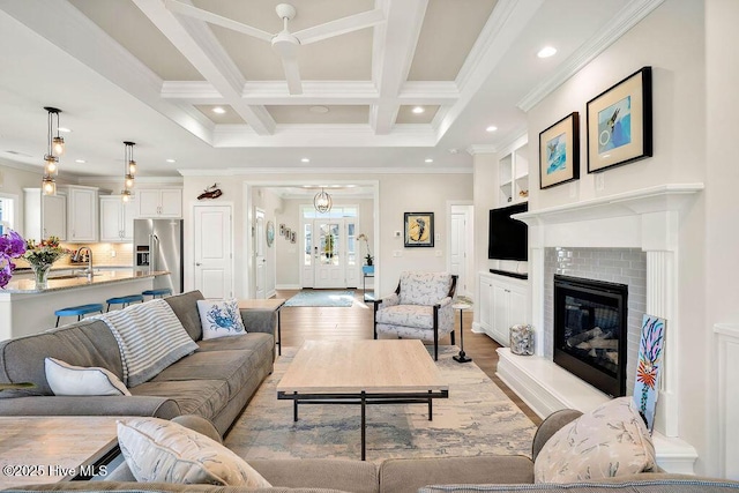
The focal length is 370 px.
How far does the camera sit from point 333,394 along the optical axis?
2229mm

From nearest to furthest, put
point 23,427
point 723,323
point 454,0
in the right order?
point 23,427 < point 723,323 < point 454,0

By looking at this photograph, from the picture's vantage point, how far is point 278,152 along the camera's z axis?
542 centimetres

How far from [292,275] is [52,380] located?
28.8ft

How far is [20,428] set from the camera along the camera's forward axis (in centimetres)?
128

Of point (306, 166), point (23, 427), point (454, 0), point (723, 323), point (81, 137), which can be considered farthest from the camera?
point (306, 166)

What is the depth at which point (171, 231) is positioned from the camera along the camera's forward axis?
21.6 ft

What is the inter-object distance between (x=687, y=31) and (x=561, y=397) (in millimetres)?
2200

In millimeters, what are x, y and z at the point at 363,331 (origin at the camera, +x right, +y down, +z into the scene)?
(-91, 1228, 5293)

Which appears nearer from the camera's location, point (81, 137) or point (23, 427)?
point (23, 427)

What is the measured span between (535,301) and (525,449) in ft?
4.64

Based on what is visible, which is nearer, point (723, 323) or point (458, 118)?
point (723, 323)

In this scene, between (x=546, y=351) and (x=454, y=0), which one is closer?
(x=454, y=0)

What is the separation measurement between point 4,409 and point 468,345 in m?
4.12

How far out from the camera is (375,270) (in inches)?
257

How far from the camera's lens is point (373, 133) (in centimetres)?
505

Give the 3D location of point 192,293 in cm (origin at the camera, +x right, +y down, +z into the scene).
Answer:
(-167, 45, 347)

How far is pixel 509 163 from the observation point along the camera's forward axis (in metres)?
5.04

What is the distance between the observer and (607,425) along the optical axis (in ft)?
3.39

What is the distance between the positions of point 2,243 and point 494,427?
2787 millimetres

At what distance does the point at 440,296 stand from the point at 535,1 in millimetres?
3110

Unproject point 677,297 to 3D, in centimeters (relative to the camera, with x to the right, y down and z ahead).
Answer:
(157, 26, 188)

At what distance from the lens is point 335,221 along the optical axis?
10375 millimetres
